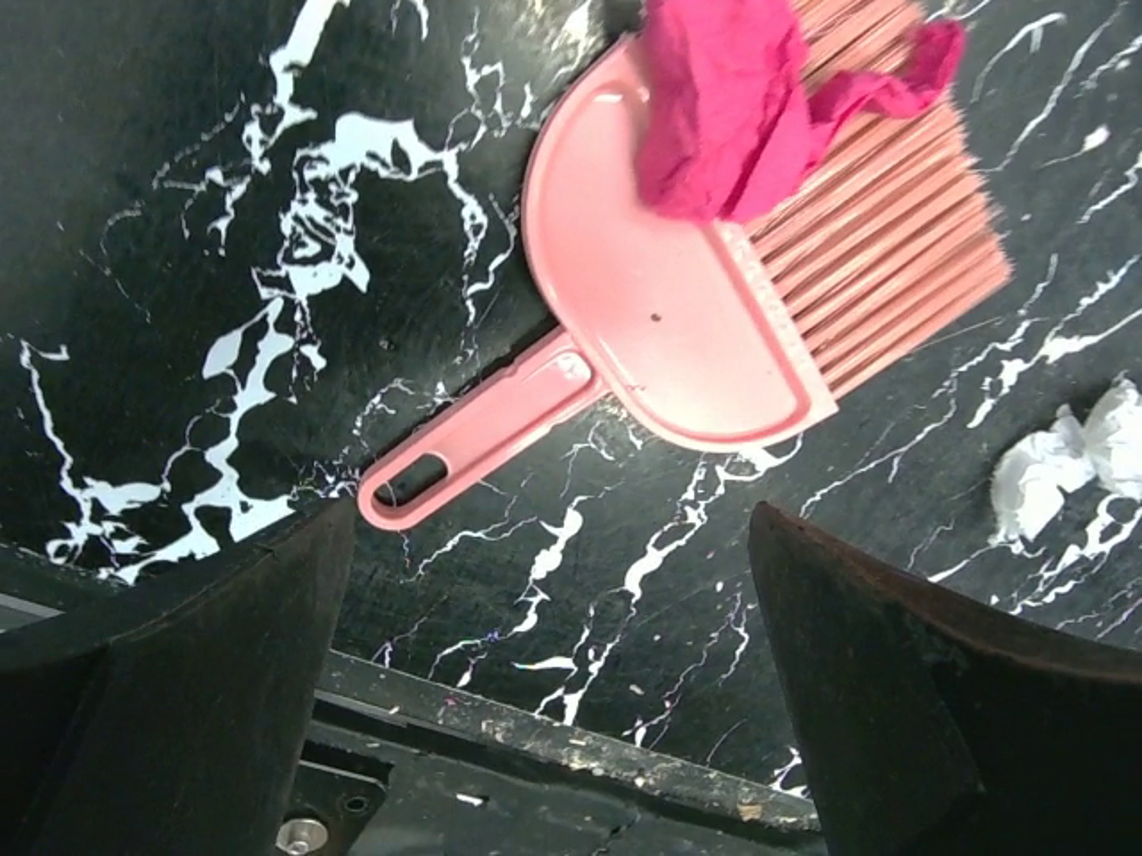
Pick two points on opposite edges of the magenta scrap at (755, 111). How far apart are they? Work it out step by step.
True size ≈ 6.4 cm
Endpoints: (650, 111), (923, 111)
Size in pixels = 923 - 650 = 273 px
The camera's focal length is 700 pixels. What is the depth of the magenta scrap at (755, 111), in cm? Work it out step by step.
Depth = focal length · true size / size in pixels = 700 · 6.4 / 273 = 16.4 cm
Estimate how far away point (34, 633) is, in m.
0.078
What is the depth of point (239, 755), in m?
0.098
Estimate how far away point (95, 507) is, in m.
0.198
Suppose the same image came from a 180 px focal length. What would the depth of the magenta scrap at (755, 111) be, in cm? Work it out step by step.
Depth = focal length · true size / size in pixels = 180 · 6.4 / 273 = 4.2 cm
